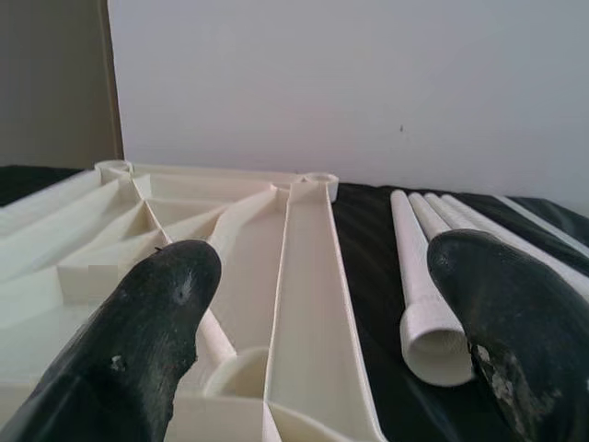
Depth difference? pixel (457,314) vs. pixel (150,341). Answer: 0.029 m.
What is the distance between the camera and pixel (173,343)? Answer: 0.072 m.
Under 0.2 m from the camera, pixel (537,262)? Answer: Yes.
